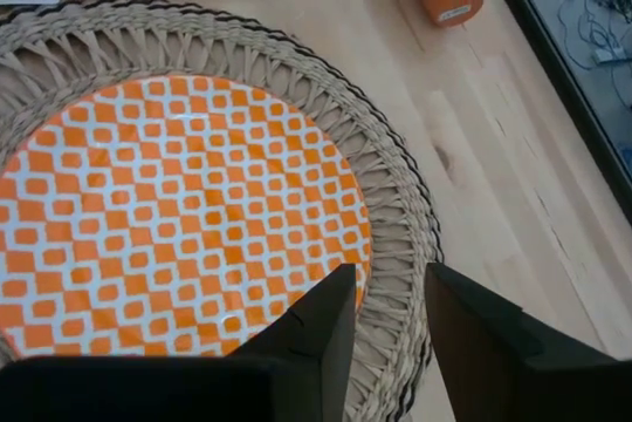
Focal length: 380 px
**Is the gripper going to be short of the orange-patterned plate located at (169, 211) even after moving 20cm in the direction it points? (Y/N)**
N

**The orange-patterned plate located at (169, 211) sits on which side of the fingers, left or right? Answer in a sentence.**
With respect to the fingers, the orange-patterned plate located at (169, 211) is located on the left.

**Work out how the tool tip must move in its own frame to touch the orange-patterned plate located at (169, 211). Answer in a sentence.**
The hand-frame displacement from the fingertips to the orange-patterned plate located at (169, 211) is 12.5cm to the left, 2.5cm down and 12.4cm forward.

